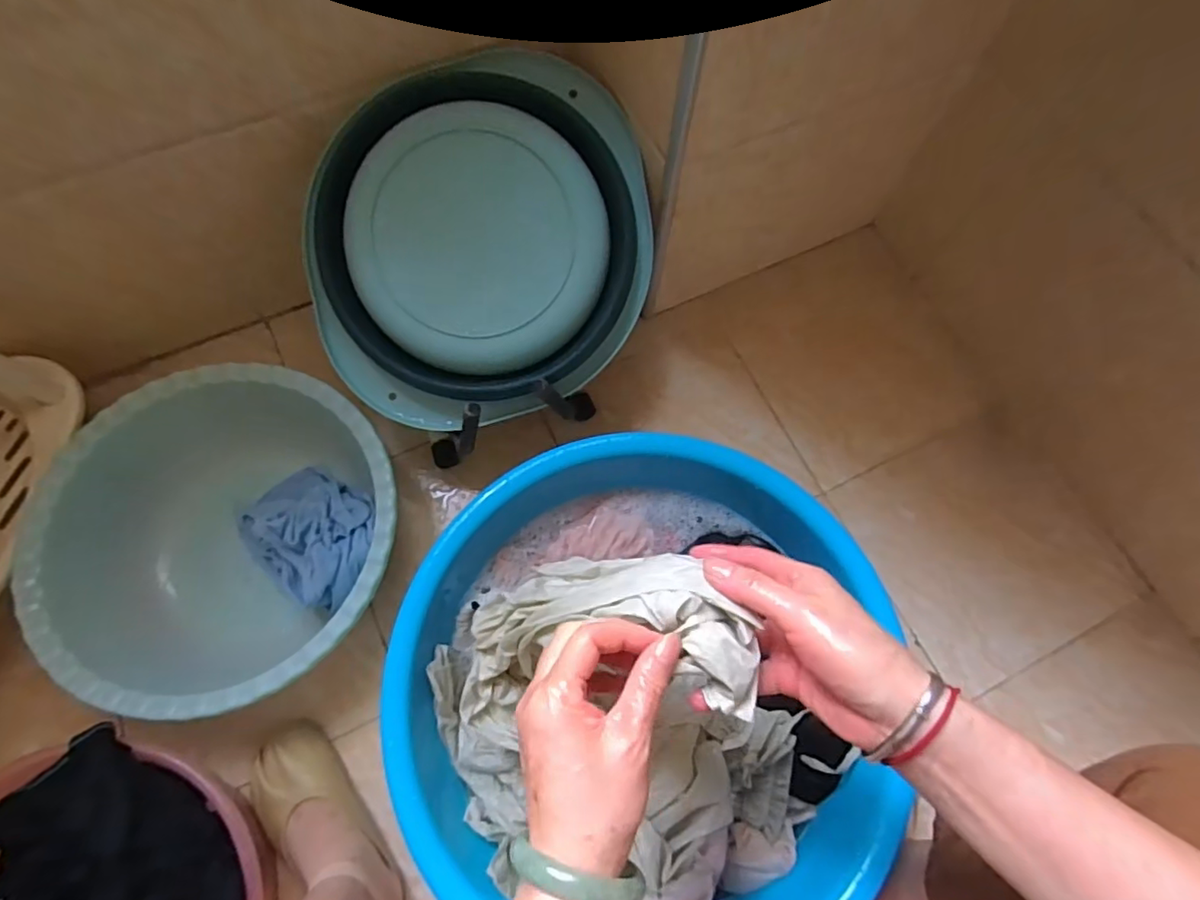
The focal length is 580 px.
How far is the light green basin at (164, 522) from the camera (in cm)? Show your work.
Edge pixels: (16, 538), (395, 536)
Physical size: about 44.4 cm
Apparent size = sqrt((395 - 16)^2 + (538 - 536)^2) = 379 px
Distance from the camera = focal length * physical size / apparent size = 580 * 44.4 / 379 = 67.9 cm
